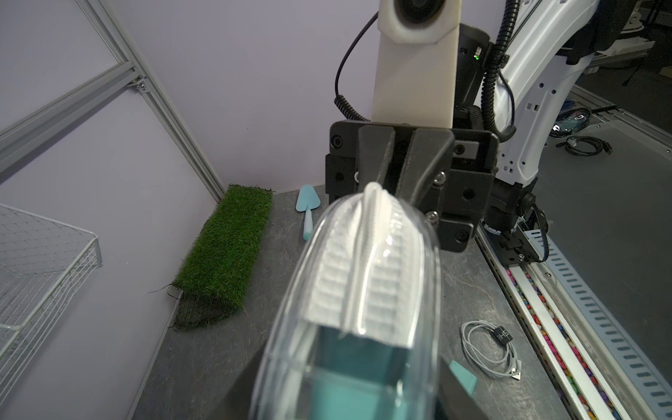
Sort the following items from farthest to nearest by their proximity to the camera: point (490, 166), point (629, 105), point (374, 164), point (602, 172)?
point (629, 105) > point (602, 172) > point (490, 166) > point (374, 164)

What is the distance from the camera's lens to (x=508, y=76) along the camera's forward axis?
0.827ft

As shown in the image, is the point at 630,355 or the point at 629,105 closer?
the point at 630,355

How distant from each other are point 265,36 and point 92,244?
1.673 feet

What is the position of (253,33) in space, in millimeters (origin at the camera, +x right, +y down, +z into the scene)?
(-191, -382, 563)

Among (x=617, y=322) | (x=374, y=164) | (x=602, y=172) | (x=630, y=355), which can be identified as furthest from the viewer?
(x=602, y=172)

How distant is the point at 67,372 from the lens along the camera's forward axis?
1.300ft

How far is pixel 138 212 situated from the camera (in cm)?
55.5

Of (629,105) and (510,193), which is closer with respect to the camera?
(510,193)

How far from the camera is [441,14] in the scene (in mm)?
96

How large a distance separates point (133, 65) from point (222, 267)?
1.602ft

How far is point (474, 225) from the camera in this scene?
13.5 cm

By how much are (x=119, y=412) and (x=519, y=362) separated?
2.243 ft

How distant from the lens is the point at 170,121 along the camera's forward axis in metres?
0.670

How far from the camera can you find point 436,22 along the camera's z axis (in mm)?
98

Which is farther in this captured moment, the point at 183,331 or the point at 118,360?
the point at 183,331

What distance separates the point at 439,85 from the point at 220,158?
779 millimetres

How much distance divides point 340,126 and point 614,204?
72.8 cm

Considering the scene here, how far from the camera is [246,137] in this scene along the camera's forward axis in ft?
2.376

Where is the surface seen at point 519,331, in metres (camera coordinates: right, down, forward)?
(0.312, 0.193, 0.413)

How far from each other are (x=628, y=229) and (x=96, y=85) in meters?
1.098

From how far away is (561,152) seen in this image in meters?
0.661

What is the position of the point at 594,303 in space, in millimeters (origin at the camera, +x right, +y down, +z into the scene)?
(451, 152, 419)
